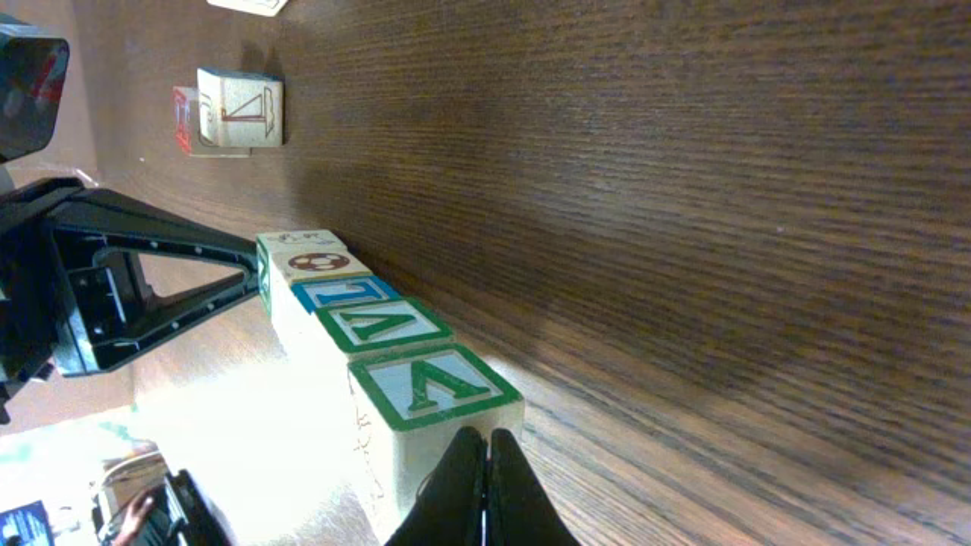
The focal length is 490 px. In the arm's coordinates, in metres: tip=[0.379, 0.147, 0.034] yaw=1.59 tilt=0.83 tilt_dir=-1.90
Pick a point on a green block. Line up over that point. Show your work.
Green block: at (430, 385)
Spot straight below the gripper: (602, 390)
Offset right in the image ≈ -0.017 m
Offset up in the image ≈ 0.007 m
Image right, in the arm's axes = (cos(yaw), sin(yaw)) = (cos(1.59), sin(1.59)) = (-0.019, 1.000)
Image up, in the arm's axes = (-sin(yaw), cos(yaw)) = (-1.000, -0.019)
Move = offset right · image right + offset up · image up = -0.017 · (-0.019, 1.000) + 0.007 · (-1.000, -0.019) = (-0.007, -0.017) m
New position = tip + move = (0.379, 0.147) + (-0.007, -0.017) = (0.372, 0.130) m
Distance to move = √((-0.007)² + (-0.017)²) = 0.018 m
Lined up before the move (within 0.02 m)? 0.018 < 0.02, so yes
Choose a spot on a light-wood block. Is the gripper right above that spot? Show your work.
Light-wood block: at (240, 96)
Spot straight below the gripper: (602, 390)
Offset right in the image ≈ -0.176 m
Offset up in the image ≈ 0.089 m
Image right, in the arm's axes = (cos(yaw), sin(yaw)) = (cos(1.59), sin(1.59)) = (-0.019, 1.000)
Image up, in the arm's axes = (-sin(yaw), cos(yaw)) = (-1.000, -0.019)
Move = offset right · image right + offset up · image up = -0.176 · (-0.019, 1.000) + 0.089 · (-1.000, -0.019) = (-0.086, -0.178) m
New position = tip + move = (0.379, 0.147) + (-0.086, -0.178) = (0.293, -0.031) m
Distance to move = √((-0.086)² + (-0.178)²) = 0.198 m
Lined up (within 0.02 m)? 0.198 ≥ 0.02, so no
